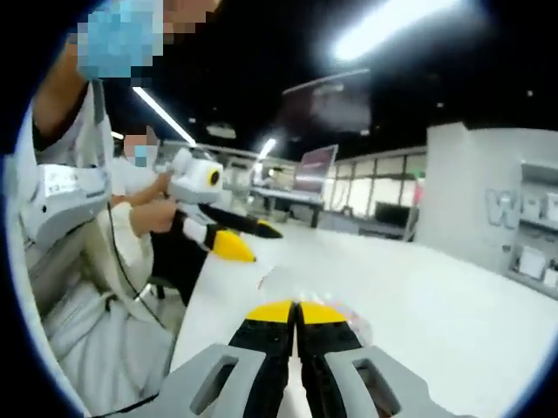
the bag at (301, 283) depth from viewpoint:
0.27 m.
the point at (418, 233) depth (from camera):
2.40 m.
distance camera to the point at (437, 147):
2.13 m.
